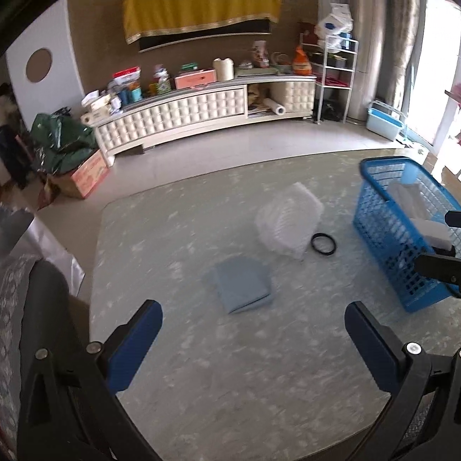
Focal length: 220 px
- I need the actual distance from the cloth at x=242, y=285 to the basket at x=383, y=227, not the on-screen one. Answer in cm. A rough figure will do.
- 23 cm
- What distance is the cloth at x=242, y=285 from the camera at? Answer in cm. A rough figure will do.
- 31 cm
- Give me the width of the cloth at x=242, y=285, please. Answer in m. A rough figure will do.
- 0.08 m
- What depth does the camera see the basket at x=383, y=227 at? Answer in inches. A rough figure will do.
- 11 in
